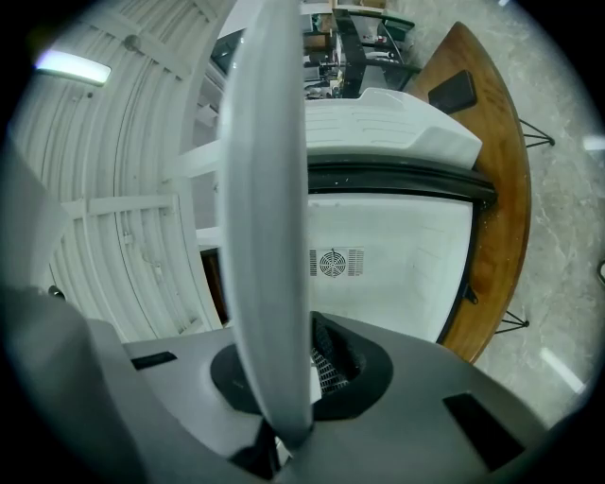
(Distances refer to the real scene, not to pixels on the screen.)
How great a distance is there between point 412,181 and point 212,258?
91.10 inches

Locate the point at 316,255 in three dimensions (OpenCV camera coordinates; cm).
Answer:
(3.6, 4.4, 44.1)

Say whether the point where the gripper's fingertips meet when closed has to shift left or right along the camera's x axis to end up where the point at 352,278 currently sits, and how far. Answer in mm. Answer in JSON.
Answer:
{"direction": "right", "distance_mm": 161}

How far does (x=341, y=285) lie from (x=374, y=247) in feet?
0.539

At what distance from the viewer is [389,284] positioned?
16.72 inches

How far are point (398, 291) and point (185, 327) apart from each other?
96.91 inches

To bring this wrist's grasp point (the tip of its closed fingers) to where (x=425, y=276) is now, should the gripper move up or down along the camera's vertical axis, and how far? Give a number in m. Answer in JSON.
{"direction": "down", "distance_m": 0.041}

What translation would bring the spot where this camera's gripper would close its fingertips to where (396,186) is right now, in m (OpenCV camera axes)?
(0.128, -0.125, 0.056)

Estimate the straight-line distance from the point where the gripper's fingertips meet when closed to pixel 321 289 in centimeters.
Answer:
38.0

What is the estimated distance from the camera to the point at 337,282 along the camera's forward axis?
451 millimetres

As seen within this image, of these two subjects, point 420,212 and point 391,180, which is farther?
point 420,212

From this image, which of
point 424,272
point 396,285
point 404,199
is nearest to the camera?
point 404,199

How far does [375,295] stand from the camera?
44.2 cm

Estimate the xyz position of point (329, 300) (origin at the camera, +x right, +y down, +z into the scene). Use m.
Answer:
(0.086, 0.203, 0.470)

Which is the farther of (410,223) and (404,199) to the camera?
(410,223)

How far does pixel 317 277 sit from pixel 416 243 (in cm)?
32.4

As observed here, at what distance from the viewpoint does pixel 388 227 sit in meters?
0.390

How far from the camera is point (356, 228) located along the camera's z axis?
1.335 ft

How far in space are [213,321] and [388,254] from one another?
2.379 m

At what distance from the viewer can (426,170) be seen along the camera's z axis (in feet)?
0.459

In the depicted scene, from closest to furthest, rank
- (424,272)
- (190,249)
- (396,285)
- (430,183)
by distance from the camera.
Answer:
(430,183) < (424,272) < (396,285) < (190,249)

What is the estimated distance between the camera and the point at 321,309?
0.484 metres

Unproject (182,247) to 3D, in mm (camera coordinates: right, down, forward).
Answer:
(-1425, 66, 1379)

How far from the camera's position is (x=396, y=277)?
0.415 meters

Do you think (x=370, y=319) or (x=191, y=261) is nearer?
(x=370, y=319)

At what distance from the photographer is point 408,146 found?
0.145 m

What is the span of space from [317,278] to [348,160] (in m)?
0.374
